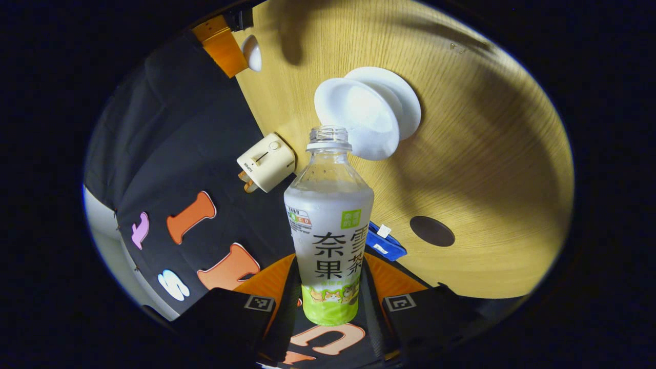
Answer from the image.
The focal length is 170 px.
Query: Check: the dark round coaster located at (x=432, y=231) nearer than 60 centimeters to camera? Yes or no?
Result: yes
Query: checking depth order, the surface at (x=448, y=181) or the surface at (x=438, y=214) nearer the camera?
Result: the surface at (x=448, y=181)
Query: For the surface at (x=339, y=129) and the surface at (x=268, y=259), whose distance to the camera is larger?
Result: the surface at (x=268, y=259)
